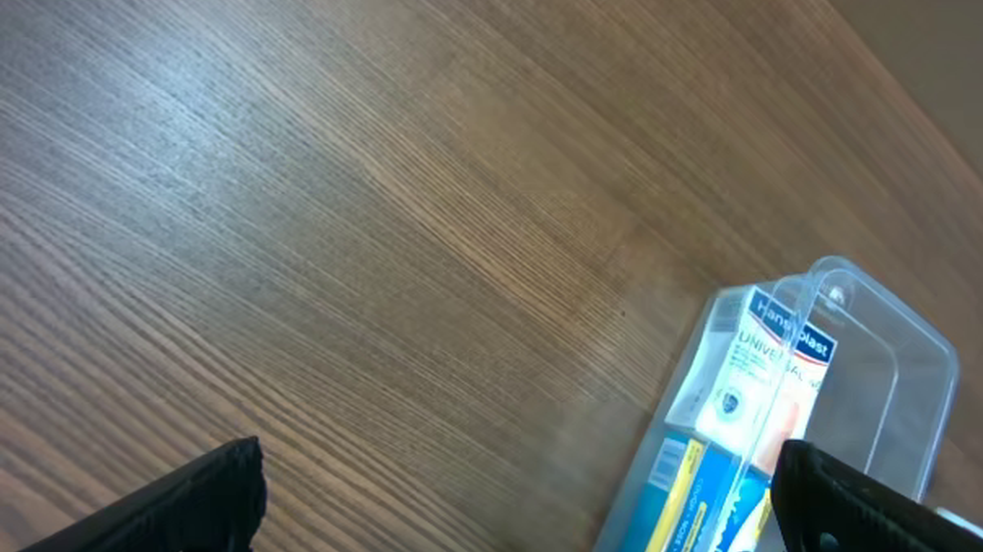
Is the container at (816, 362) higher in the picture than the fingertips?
yes
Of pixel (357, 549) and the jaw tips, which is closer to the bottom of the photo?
pixel (357, 549)
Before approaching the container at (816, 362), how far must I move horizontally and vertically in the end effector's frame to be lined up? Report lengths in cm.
right 19.9 cm; down 13.4 cm
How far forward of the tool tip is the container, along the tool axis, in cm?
approximately 22.4 cm
